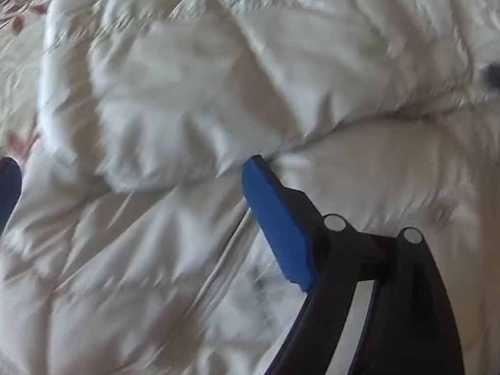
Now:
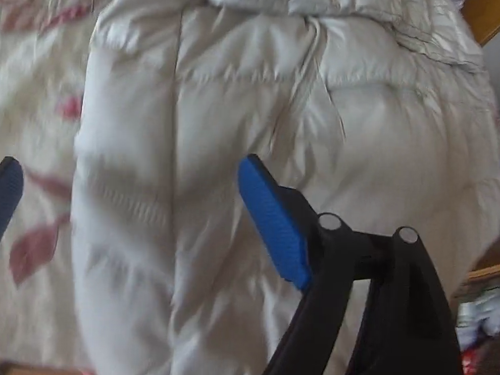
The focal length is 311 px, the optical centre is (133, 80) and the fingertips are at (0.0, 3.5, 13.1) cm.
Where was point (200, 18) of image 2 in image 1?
[97, 213]
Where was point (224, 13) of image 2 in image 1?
[130, 198]
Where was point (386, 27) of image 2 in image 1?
[394, 116]
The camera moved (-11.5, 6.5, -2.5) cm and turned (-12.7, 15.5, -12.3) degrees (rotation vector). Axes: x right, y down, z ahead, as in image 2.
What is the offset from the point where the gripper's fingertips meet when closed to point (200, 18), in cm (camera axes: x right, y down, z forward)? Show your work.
Same point in image 1: (97, 213)
Lens distortion: small
With the camera's turn undone = (97, 213) rotated by (12.7, -15.5, 12.3) degrees = (-9, 125)
Parallax in x = -9 - 200 = -209 px
Pixels from centre = -9 - 133 = -142 px
Depth = (focal length * move right - pixels from centre * move ahead) / parallax = (311 * (-11.5) - (-142) * (-2.5)) / (-209) = (-3576.5 - 355) / (-209) = -3931.5 / (-209) = 18.8 cm
Right of the camera ~ 4.2 cm
Down from the camera ~ -3.9 cm
From the fingertips = (right, down, depth) - fingertips = (4.2, -3.9, 18.8) - (0.0, 3.5, 13.1) = (4.2, -7.4, 5.7) cm
Between the fingers? no
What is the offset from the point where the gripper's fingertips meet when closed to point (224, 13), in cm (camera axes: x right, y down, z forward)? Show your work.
Same point in image 1: (130, 198)
Lens distortion: small
With the camera's turn undone = (130, 198) rotated by (12.7, -15.5, 12.3) degrees = (28, 116)
Parallax in x = 28 - 224 = -196 px
Pixels from centre = 28 - 133 = -105 px
Depth = (focal length * move right - pixels from centre * move ahead) / parallax = (311 * (-11.5) - (-105) * (-2.5)) / (-196) = (-3576.5 - 262.5) / (-196) = -3839 / (-196) = 19.6 cm
Right of the camera ~ 6.0 cm
Down from the camera ~ -4.4 cm
From the fingertips = (right, down, depth) - fingertips = (6.0, -4.4, 19.6) - (0.0, 3.5, 13.1) = (6.0, -7.9, 6.5) cm
Between the fingers? no
